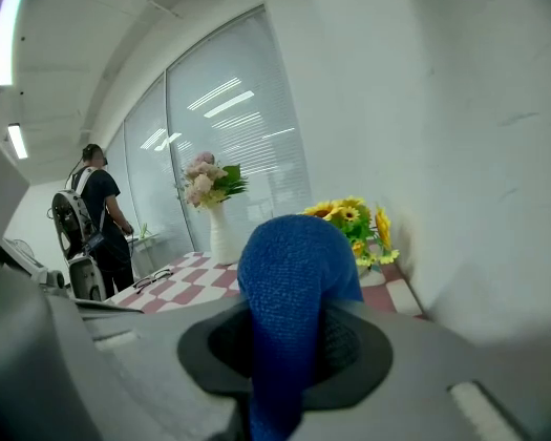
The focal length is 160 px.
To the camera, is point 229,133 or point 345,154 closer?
point 345,154

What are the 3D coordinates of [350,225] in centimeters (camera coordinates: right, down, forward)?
(12.8, 0.9, 25.6)

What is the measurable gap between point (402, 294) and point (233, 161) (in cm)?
104.8

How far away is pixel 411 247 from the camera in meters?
0.219

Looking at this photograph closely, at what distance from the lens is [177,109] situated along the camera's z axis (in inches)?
42.22

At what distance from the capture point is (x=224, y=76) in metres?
0.855

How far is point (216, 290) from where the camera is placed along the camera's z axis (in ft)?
1.197

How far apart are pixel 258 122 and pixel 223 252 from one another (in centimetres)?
77.7

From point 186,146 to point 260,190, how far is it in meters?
0.763

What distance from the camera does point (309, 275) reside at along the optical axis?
0.078 m

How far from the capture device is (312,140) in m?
0.735

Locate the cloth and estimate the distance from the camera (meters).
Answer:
[293, 290], 0.076 meters

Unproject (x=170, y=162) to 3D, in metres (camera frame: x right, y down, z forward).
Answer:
(-0.928, -0.499, 1.218)

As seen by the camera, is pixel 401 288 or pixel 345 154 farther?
pixel 345 154

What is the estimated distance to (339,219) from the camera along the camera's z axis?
0.867ft

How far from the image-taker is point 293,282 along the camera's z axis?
7.7 cm

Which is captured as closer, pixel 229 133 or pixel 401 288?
pixel 401 288

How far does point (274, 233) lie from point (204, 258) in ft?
1.976
